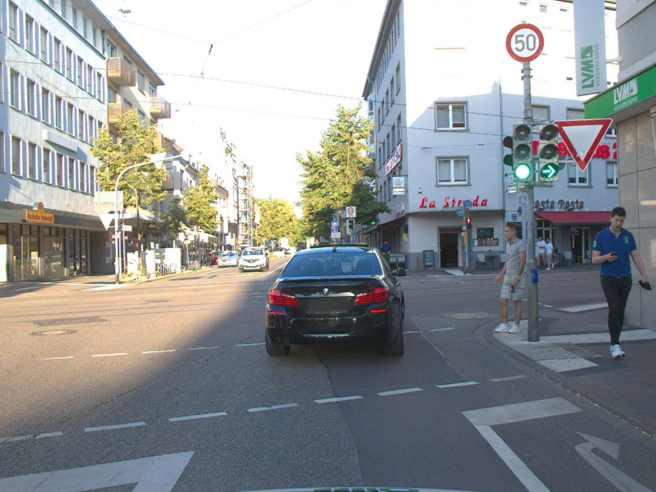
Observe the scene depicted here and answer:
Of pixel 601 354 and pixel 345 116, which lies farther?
pixel 345 116

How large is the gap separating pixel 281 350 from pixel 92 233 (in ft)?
129

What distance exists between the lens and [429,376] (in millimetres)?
7550

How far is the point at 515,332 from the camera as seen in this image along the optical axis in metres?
10.8

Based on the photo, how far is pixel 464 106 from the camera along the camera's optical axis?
129ft

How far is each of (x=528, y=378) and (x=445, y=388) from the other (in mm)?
1069

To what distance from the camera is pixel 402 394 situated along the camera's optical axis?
6.57m

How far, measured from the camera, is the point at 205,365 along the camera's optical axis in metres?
8.67

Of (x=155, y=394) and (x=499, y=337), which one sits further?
(x=499, y=337)

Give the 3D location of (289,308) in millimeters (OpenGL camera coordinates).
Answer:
(-467, -725, -8046)

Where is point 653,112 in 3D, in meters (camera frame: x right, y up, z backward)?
(4.99, 1.94, -10.11)

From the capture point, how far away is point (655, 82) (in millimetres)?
9219

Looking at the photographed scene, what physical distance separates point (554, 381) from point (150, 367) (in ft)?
16.1

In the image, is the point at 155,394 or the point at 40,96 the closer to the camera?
the point at 155,394

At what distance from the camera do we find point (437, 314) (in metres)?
13.7

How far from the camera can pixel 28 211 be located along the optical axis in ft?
94.3

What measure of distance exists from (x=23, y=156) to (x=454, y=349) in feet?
94.8

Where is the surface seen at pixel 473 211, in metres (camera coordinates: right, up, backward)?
(8.59, 1.94, -38.99)

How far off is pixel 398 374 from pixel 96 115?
40473 millimetres

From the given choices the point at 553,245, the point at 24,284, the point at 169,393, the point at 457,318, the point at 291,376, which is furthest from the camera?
the point at 553,245

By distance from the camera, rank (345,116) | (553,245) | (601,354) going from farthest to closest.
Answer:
(345,116) > (553,245) > (601,354)

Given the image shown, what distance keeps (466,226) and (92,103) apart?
2517cm

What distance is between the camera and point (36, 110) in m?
34.1
